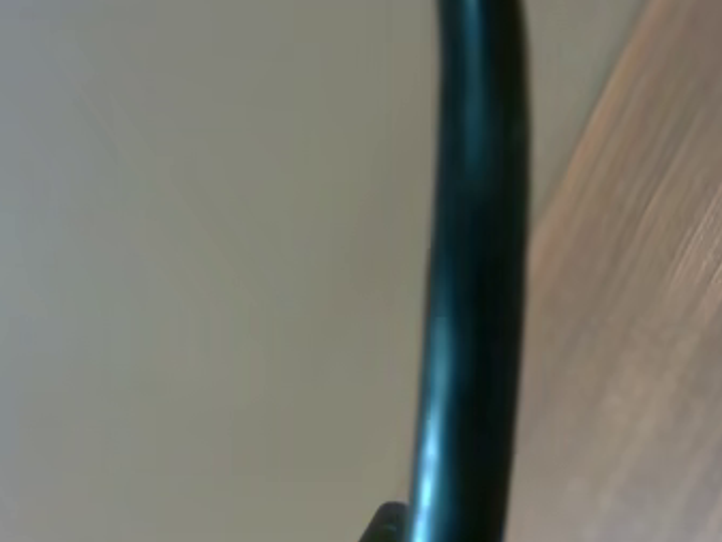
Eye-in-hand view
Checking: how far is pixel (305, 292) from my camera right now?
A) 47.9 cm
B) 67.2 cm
A
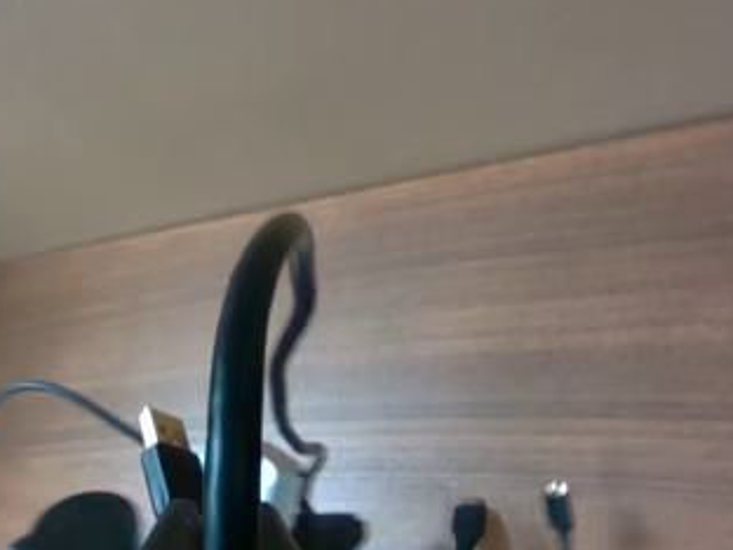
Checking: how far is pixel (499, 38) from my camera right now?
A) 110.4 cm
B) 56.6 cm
B
